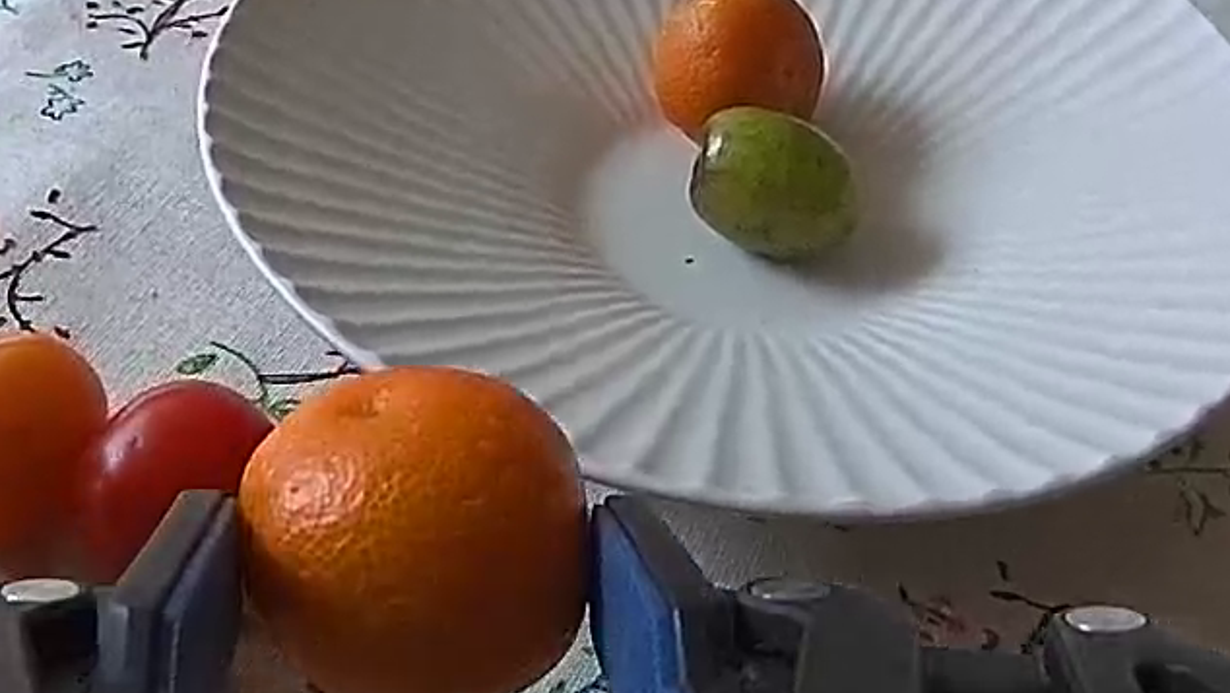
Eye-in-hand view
Operator: To slide the green fruit at pixel (773, 183) horizontally in the image until it touches the red tomato at pixel (181, 437), which way does the green fruit at pixel (773, 183) move, right or left?
Robot: left
Operator: To set a sponge in the same half of the image as the red tomato at pixel (181, 437), should the robot put it in the right or left half?
Robot: left
Operator: At a constant speed, which of the large orange at pixel (418, 507) or the red tomato at pixel (181, 437) would the camera reach sooner if heading straight for it?
Robot: the large orange
